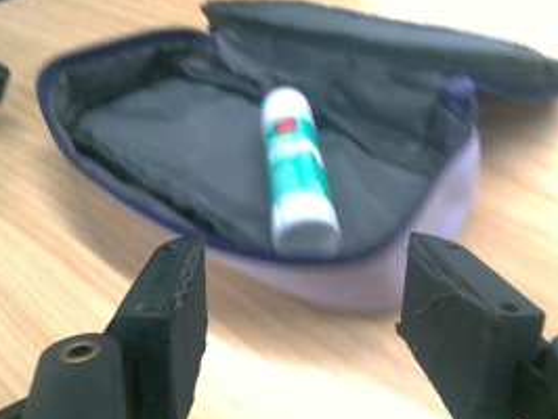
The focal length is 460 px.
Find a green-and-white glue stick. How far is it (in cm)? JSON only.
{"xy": [301, 168], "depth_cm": 18.4}
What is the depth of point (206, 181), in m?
0.222
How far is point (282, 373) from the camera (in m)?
0.161
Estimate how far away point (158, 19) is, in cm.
38.5
